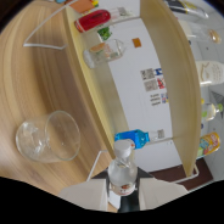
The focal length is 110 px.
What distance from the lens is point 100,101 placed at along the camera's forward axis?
0.19 metres

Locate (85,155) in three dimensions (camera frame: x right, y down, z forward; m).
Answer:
(-0.096, 0.153, 0.351)

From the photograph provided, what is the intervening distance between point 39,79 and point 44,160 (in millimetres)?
218

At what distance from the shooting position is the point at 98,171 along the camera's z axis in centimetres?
38.9

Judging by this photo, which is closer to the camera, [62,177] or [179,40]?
[179,40]

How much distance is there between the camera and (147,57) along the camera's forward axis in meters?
1.66

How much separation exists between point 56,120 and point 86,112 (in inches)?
11.91

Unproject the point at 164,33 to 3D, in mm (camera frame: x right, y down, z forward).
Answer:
(100, -159, 145)

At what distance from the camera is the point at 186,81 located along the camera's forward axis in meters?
0.14

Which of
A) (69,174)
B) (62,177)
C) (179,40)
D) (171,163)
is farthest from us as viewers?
(171,163)

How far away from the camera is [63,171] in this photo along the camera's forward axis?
0.23 metres

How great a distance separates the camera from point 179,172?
6.857ft

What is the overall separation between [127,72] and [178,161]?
8.631 feet

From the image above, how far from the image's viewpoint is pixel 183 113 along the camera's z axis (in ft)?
0.66

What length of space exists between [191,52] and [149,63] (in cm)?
185.7

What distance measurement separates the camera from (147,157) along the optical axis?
7.881 ft

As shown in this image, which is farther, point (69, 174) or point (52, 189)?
point (69, 174)

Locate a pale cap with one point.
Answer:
(123,147)

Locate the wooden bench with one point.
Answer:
(14,84)
